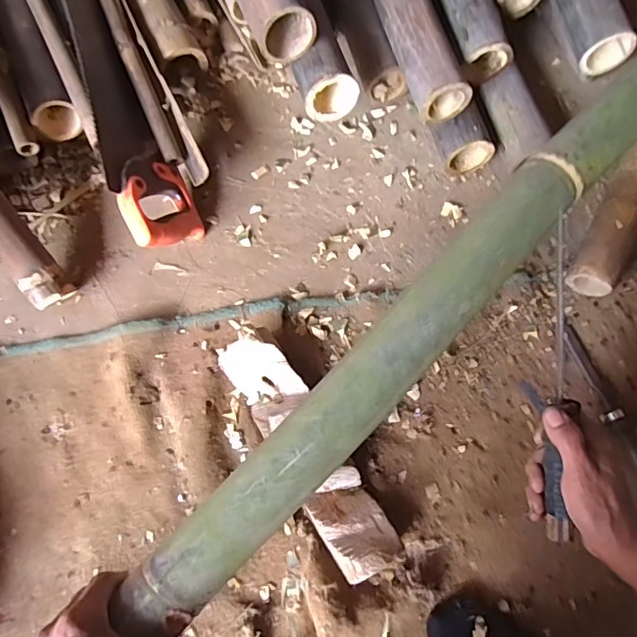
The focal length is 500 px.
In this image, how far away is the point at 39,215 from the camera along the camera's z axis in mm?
707

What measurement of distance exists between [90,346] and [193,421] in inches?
6.85

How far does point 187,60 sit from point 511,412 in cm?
67.7

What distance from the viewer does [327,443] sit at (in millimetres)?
438

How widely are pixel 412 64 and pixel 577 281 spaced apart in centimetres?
34.7

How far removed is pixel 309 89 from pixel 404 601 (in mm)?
608

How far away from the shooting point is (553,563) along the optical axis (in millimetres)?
560

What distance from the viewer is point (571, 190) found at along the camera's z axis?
507 mm

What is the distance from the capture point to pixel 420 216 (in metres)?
0.71

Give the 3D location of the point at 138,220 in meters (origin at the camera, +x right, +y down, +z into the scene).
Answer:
(-0.216, -0.116, 0.607)

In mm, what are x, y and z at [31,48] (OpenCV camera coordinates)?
(-371, -347, 666)

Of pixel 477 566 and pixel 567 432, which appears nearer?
pixel 567 432

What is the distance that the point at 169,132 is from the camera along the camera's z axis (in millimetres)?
675

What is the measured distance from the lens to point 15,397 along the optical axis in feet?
2.06

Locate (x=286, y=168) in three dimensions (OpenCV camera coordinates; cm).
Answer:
(-4.6, -21.7, 74.0)

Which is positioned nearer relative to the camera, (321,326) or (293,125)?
(321,326)

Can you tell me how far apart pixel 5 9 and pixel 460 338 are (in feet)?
2.43

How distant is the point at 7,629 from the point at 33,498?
5.38 inches

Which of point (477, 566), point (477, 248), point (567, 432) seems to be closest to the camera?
point (567, 432)

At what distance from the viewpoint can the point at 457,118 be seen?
67.6 cm

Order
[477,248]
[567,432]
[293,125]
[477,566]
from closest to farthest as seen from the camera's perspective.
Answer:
[567,432]
[477,248]
[477,566]
[293,125]

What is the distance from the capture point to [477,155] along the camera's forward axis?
0.70m

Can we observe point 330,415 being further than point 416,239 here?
No
